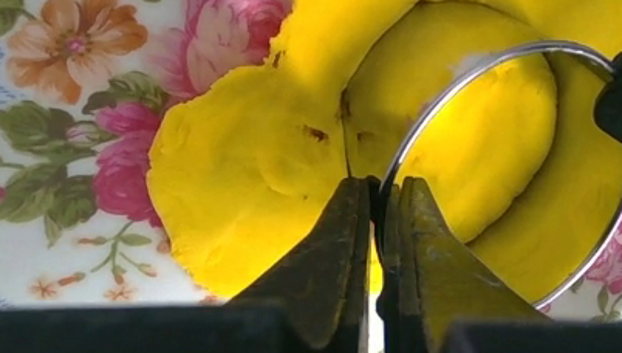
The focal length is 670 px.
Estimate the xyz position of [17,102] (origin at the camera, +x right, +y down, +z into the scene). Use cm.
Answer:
(-5.3, -1.4, 12.8)

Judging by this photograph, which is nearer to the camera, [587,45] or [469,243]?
[587,45]

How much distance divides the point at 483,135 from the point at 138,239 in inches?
3.17

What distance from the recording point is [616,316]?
0.754ft

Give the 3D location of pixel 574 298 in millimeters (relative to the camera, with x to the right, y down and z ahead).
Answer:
(88, 41, 218)

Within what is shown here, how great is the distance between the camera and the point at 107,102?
133mm

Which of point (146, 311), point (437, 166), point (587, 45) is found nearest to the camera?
point (146, 311)

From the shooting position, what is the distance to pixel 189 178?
0.14m

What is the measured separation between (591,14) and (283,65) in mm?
73

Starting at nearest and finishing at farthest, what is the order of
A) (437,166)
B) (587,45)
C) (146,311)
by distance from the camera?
(146,311) < (587,45) < (437,166)

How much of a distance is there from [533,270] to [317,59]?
0.246 ft

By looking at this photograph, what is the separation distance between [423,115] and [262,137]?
33mm

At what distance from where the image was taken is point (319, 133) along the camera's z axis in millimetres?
144

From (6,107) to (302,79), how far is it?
5.5cm

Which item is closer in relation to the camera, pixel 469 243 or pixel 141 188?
pixel 141 188

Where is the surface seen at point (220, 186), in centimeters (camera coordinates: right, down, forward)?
(-1.8, 0.2, 14.3)

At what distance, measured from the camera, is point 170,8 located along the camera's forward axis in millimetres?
127

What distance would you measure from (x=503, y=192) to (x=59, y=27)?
4.24 inches

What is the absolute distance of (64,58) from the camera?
0.413 ft

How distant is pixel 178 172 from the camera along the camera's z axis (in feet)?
0.45

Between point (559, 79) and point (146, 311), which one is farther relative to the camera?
point (559, 79)

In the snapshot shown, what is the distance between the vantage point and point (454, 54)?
136mm

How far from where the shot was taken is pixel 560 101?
0.510 ft
